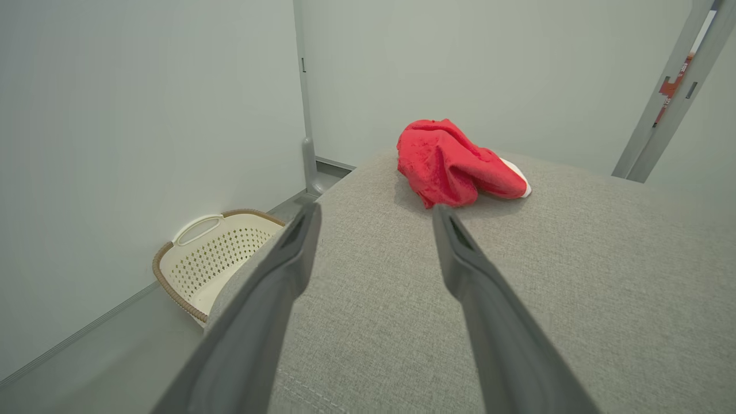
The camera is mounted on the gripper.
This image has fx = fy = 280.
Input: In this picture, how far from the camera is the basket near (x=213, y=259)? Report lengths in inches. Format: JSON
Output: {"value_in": 26.5}
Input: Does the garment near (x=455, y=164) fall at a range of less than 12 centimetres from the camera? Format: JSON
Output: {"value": false}
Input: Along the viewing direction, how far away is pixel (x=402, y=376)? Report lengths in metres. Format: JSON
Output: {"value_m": 0.199}
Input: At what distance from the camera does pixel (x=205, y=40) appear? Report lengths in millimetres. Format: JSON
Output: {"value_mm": 523}
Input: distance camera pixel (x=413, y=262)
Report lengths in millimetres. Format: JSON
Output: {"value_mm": 273}
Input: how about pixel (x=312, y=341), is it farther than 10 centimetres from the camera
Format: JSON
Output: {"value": true}
